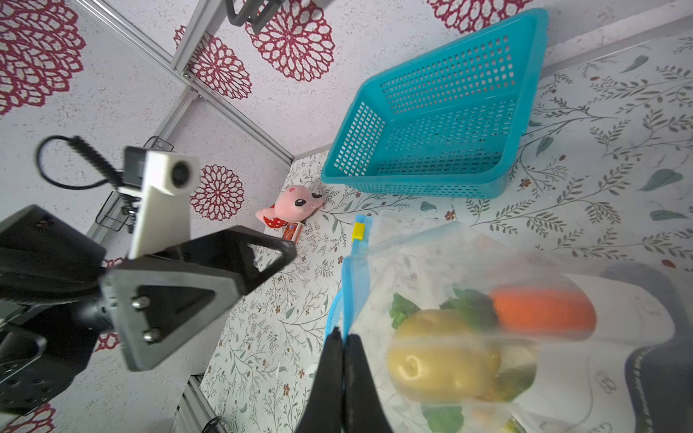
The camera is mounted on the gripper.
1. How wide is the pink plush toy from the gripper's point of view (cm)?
about 8.3 centimeters
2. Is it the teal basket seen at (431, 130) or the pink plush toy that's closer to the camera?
the teal basket
